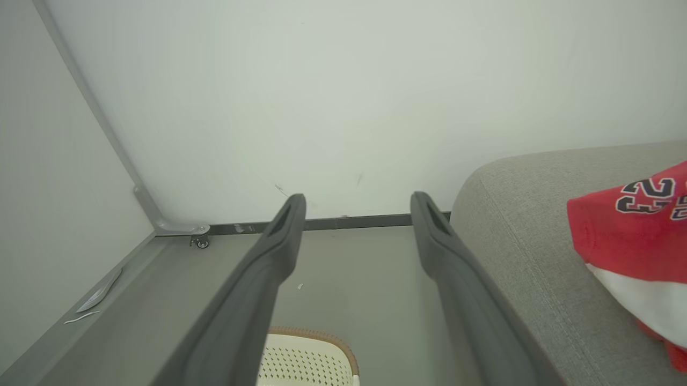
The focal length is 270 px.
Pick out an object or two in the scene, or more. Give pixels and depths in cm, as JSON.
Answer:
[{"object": "clothing", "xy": [633, 230], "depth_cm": 18.1}, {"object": "basket", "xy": [306, 358], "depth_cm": 46.6}, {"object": "seat", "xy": [514, 214], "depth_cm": 33.7}]

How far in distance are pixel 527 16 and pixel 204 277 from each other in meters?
1.03

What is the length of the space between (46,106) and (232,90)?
0.46m

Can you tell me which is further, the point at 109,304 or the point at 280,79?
the point at 109,304

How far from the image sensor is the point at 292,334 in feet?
1.46

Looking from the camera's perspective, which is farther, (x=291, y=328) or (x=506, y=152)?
(x=506, y=152)

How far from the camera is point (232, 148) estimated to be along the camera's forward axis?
76.7 cm

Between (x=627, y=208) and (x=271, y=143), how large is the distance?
27.80 inches

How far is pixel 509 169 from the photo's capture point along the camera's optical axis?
16.23 inches

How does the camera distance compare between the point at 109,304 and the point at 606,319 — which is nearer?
the point at 606,319

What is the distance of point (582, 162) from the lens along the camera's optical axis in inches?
14.74

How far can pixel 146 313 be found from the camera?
708 mm

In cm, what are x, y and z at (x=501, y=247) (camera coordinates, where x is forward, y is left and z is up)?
(32.7, -19.8, -7.1)

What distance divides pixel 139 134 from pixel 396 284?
85.5 cm

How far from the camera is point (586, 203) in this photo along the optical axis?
0.687 feet

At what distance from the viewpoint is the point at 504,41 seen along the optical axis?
0.54 meters

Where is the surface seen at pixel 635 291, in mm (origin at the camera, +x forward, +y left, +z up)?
(175, -206, -71)

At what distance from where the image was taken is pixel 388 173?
74.7 cm
